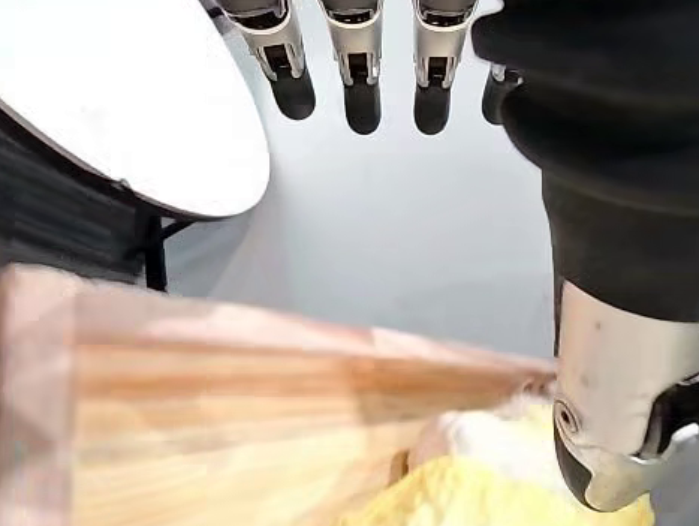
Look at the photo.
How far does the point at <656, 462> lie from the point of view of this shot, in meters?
About 0.093 m.
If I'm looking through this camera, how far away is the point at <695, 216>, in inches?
About 2.2 in.
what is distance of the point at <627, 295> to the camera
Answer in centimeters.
About 7.1 cm.
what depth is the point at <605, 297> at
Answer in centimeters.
About 7.4 cm.
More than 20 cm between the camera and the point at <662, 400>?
No.
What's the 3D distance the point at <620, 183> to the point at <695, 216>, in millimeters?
About 12 mm.
